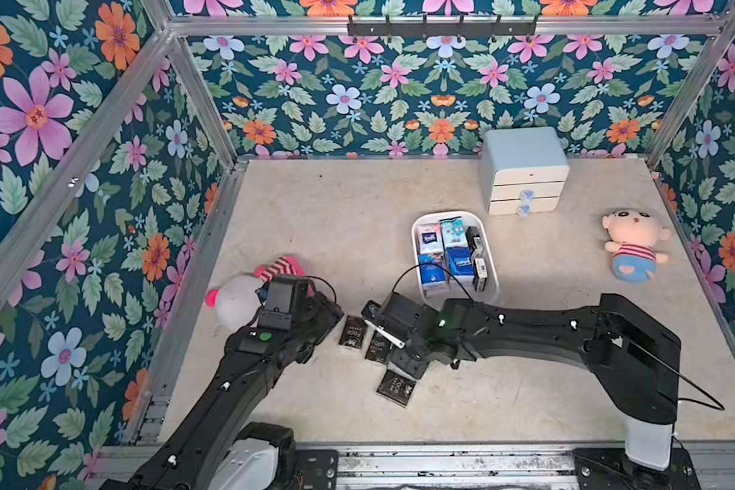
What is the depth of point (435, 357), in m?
0.628
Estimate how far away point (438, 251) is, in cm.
96.9
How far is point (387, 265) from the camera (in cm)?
101.5
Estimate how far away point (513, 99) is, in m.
1.125
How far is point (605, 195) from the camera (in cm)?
115.8
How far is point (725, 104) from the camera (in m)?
0.985
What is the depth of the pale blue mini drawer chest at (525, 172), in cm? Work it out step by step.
Actual span ≈ 21.0 cm
Opposite edges: (523, 129), (527, 216)
Span in pixels = √((527 - 523)² + (216 - 129)²) = 87 px
Focal length ≈ 440 px
Distance = focal length × actual span / span in pixels = 440 × 21.0 / 87 = 106.2 cm
